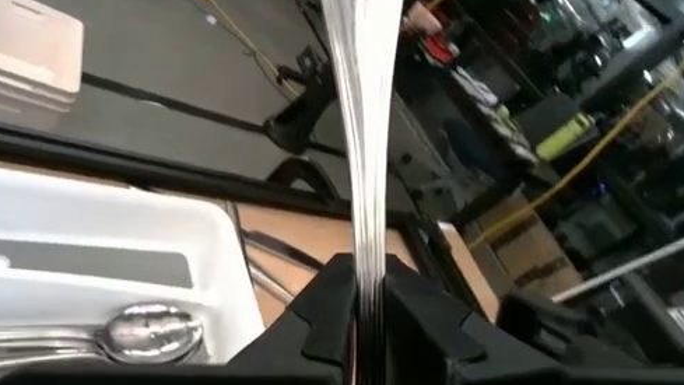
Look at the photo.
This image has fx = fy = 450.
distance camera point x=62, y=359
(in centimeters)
24.2 centimetres.
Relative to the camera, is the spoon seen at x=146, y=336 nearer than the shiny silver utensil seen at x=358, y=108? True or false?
False.
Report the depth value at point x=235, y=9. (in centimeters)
321.8 centimetres.
